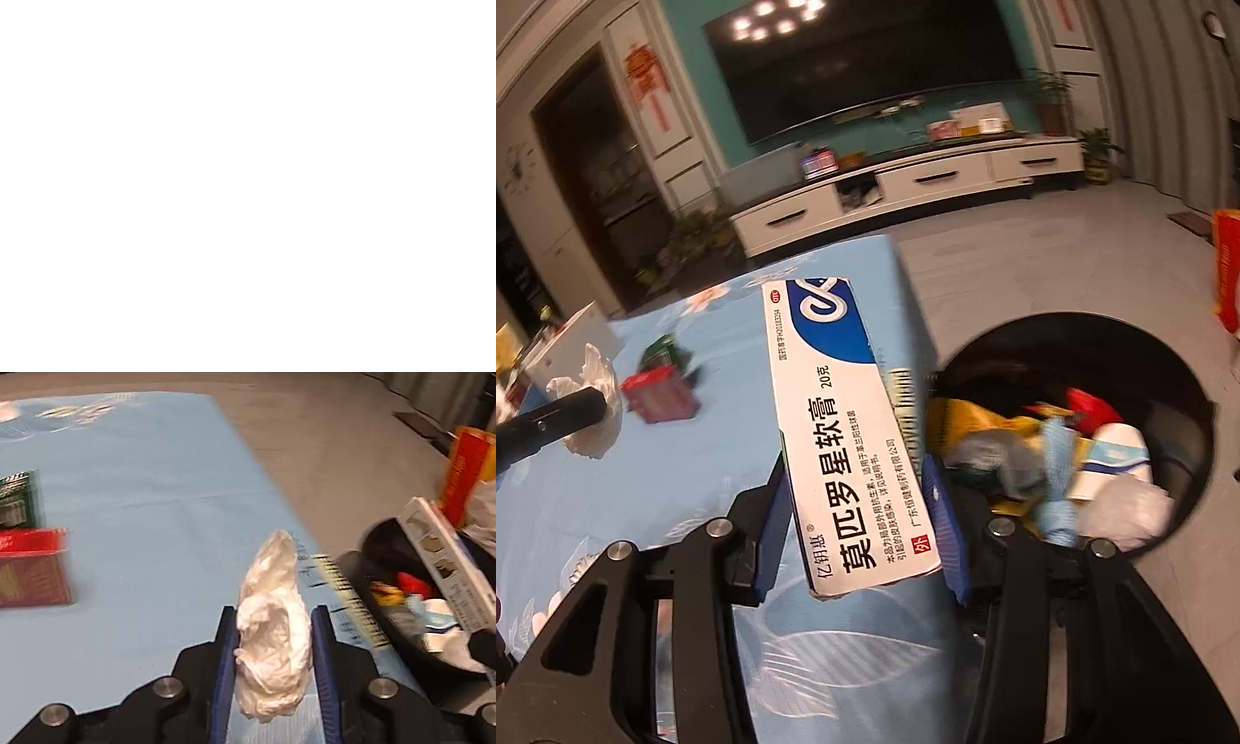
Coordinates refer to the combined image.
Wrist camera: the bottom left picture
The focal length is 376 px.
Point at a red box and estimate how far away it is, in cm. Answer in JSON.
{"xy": [12, 569], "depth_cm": 19.7}
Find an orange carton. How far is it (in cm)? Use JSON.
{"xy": [477, 462], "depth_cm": 114.2}
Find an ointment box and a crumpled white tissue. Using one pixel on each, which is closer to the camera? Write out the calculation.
Ointment box: pixel (459, 560), depth ≈ 18.6 cm
Crumpled white tissue: pixel (273, 651), depth ≈ 10.7 cm
Depths: 10.7 < 18.6
Closer to the camera: crumpled white tissue
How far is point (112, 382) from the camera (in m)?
1.49
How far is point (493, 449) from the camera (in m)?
1.10
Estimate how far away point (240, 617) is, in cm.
11.1
